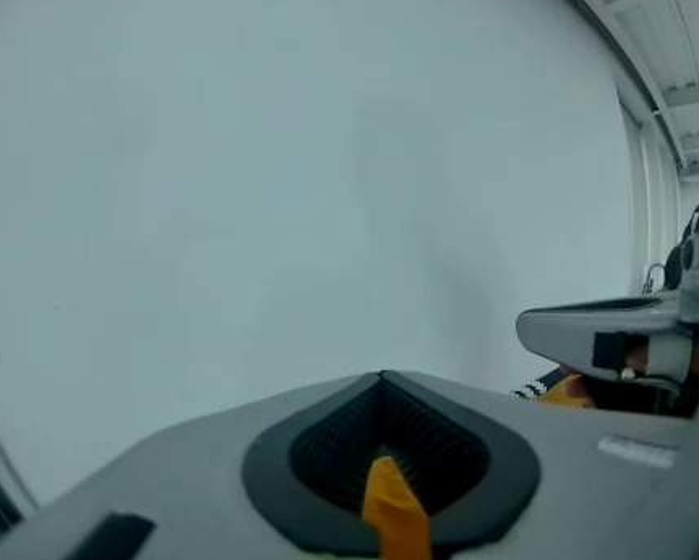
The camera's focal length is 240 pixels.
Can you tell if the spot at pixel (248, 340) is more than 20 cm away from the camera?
Yes.

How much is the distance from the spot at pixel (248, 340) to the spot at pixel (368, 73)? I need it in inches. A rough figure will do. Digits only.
24

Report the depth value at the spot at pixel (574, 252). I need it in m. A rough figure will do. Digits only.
0.70

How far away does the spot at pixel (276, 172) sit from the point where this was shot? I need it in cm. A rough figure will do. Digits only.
41

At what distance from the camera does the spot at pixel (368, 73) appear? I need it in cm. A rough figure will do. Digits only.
42

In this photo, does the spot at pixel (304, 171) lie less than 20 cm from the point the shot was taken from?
No.

